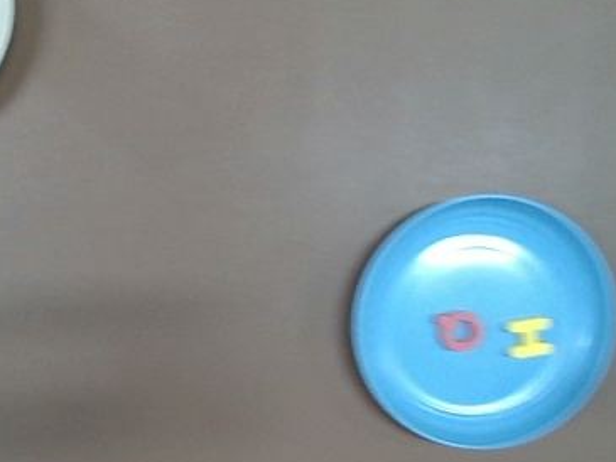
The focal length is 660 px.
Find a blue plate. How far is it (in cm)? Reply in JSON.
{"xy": [486, 321], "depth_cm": 51.6}
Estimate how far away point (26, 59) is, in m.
0.514
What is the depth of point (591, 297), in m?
0.501
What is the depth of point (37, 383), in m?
0.545
